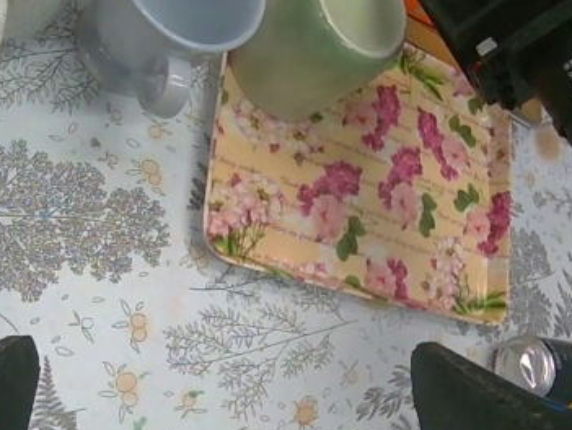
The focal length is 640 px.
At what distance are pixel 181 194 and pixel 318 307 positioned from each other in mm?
128

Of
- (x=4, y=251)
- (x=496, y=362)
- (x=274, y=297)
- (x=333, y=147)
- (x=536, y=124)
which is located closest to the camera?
(x=4, y=251)

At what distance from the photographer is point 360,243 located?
1.584 ft

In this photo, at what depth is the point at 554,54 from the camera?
0.351 m

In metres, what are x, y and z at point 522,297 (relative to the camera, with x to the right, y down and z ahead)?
(0.212, 0.076, 0.592)

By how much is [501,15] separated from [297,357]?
0.240m

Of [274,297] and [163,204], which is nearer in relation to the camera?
[163,204]

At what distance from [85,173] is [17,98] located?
5.6 cm

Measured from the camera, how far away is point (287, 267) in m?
0.439

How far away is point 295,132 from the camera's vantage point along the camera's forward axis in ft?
1.530

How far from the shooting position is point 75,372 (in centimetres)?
34.2

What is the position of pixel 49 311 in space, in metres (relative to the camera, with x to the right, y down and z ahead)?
(-0.131, 0.054, 0.341)

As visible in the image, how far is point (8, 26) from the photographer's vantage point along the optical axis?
0.317 meters

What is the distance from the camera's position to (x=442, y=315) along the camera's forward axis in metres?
0.525

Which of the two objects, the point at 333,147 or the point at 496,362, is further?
the point at 496,362

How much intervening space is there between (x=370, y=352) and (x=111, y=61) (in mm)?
272

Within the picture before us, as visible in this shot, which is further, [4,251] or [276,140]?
[276,140]

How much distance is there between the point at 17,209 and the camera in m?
0.343

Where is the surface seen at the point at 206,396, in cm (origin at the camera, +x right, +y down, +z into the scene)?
(-5.0, 11.3, 38.7)

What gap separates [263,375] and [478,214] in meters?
0.260

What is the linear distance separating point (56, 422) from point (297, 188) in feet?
0.740

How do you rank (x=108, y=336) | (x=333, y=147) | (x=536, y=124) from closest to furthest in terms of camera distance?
(x=108, y=336) → (x=333, y=147) → (x=536, y=124)

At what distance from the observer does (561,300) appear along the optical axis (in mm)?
627
